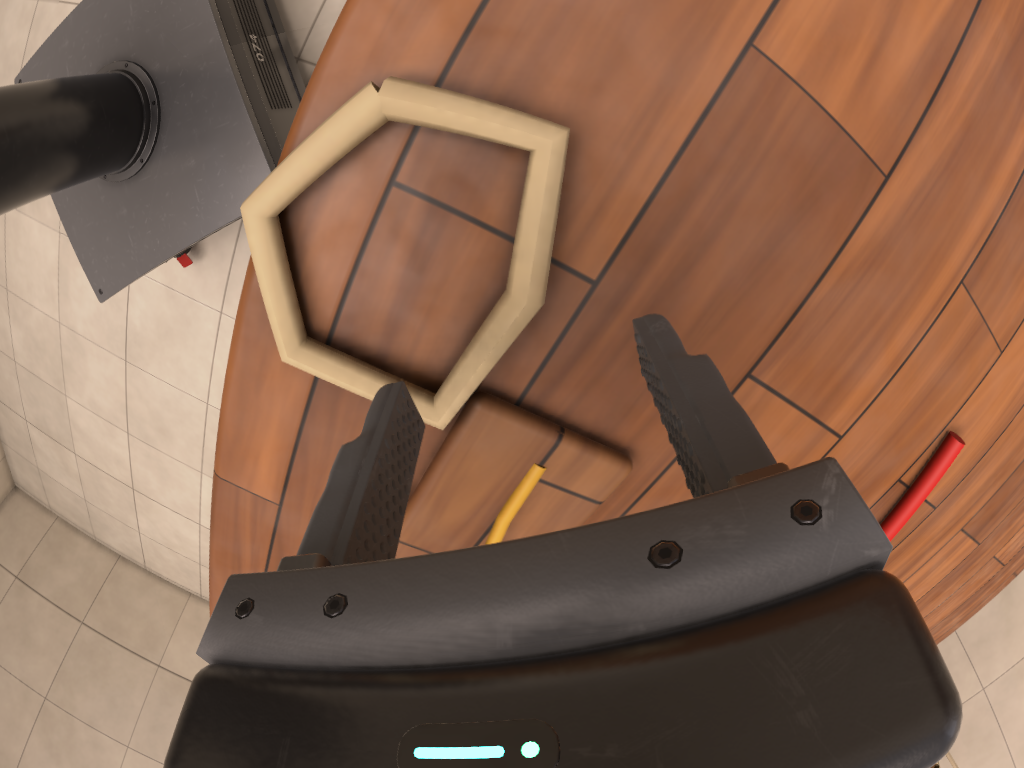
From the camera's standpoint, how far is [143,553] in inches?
61.40

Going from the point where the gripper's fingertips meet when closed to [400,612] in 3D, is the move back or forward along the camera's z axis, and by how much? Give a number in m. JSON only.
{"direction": "back", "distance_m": 0.092}

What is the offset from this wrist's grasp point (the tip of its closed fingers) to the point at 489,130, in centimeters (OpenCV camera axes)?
(-1.1, -8.0, -1.2)

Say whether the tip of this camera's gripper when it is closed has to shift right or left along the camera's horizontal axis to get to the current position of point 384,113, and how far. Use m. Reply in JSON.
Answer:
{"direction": "left", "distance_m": 0.046}

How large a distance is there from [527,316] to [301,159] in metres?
0.102

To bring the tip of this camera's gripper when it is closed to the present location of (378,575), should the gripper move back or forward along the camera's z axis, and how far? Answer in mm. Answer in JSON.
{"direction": "back", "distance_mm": 84}

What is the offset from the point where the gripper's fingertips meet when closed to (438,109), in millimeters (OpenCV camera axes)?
(-27, -87, -16)

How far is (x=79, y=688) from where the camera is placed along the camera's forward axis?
3.455 feet

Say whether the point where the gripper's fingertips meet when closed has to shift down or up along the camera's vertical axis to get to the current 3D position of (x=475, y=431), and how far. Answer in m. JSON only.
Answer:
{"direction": "down", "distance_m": 0.024}

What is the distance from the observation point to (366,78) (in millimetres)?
145

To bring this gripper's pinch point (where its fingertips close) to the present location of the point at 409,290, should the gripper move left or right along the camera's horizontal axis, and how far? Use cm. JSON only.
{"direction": "left", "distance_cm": 4.5}

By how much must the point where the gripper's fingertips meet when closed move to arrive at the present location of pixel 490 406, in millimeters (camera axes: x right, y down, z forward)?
(-13, 13, 54)

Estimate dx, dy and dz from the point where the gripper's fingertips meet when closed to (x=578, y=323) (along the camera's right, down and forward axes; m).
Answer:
(0.024, -0.023, 0.044)

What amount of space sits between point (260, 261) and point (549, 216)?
0.110m

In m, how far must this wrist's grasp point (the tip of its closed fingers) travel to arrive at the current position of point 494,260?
0.055

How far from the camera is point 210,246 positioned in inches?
35.35

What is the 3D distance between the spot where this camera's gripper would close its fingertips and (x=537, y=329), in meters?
0.050

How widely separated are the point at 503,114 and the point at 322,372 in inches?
4.91

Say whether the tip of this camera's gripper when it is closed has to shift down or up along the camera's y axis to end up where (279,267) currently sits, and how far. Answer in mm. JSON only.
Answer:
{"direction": "up", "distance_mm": 43}

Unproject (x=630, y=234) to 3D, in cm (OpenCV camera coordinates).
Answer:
(4.6, -5.8, 17.8)
